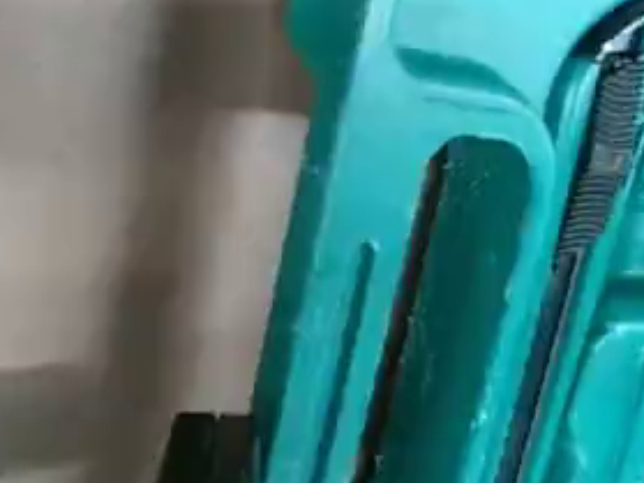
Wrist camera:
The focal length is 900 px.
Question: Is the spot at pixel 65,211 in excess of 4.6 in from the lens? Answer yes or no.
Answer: Yes.

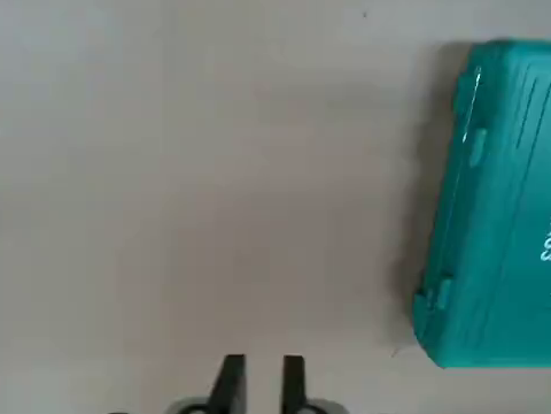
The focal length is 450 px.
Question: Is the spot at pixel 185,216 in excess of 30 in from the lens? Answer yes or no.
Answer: No.

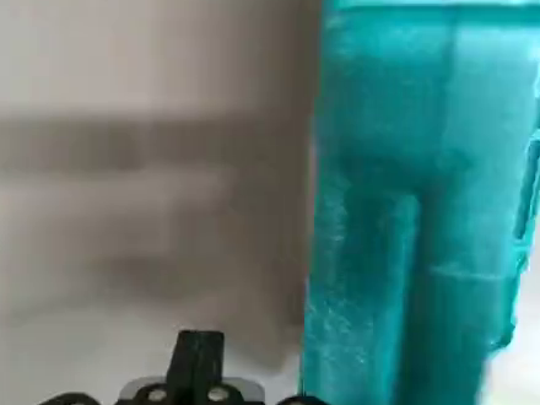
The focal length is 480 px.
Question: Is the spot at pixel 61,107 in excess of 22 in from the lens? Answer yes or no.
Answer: No.

